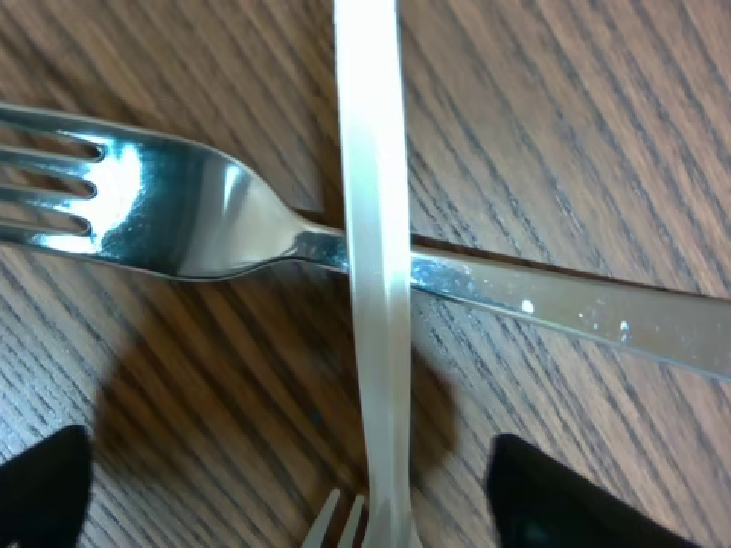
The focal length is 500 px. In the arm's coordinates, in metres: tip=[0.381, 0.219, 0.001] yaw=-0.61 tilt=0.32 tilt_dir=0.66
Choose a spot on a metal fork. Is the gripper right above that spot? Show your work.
Metal fork: pixel (185, 218)
Going straight down, the gripper lands at: (284, 431)
Error right in the image: about -0.019 m
Error up in the image: about 0.045 m
Image right, in the arm's axes = (cos(yaw), sin(yaw)) = (cos(-0.61), sin(-0.61)) = (0.820, -0.573)
Image up, in the arm's axes = (-sin(yaw), cos(yaw)) = (0.573, 0.820)
Move = error right * image right + error up * image up = -0.019 * (0.820, -0.573) + 0.045 * (0.573, 0.820) = (0.010, 0.048) m
Target = tip + move = (0.381, 0.219) + (0.010, 0.048) = (0.391, 0.267) m
Length of the move = sqrt(0.010^2 + 0.048^2) = 0.049 m
Lined up (within 0.02 m)? 0.049 >= 0.02, so no
